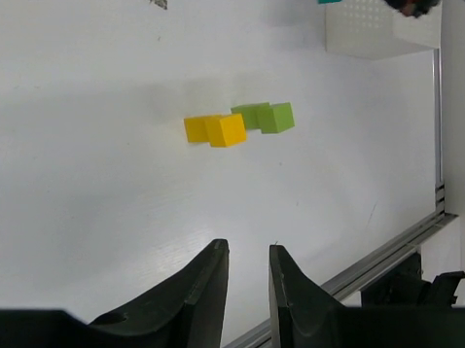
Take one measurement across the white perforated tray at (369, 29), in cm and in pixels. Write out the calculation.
Physical span ≈ 15.6 cm
Edges: (325, 10), (439, 29)
Span in the image = sqrt((439 - 325)^2 + (29 - 10)^2) = 116 px
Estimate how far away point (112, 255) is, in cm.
35.6
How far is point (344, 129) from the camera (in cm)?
56.1
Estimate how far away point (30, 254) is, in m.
0.311
